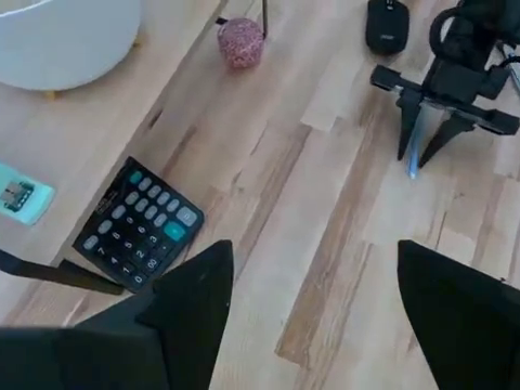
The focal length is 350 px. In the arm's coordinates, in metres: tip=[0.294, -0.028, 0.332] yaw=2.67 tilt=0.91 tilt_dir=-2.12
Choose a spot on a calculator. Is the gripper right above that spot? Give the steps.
Calculator: at (140, 226)
Spot straight below the gripper: (266, 370)
Error right in the image: about -0.153 m
Error up in the image: about 0.146 m
Image right, in the arm's axes = (cos(yaw), sin(yaw)) = (cos(2.67), sin(2.67)) = (-0.891, 0.454)
Image up, in the arm's axes = (-sin(yaw), cos(yaw)) = (-0.454, -0.891)
Move = error right * image right + error up * image up = -0.153 * (-0.891, 0.454) + 0.146 * (-0.454, -0.891) = (0.070, -0.200) m
Goal = tip + move = (0.294, -0.028) + (0.070, -0.200) = (0.364, -0.228) m
Distance to move = sqrt(0.070^2 + (-0.200)^2) = 0.212 m
Lined up (within 0.02 m)? 0.212 >= 0.02, so no
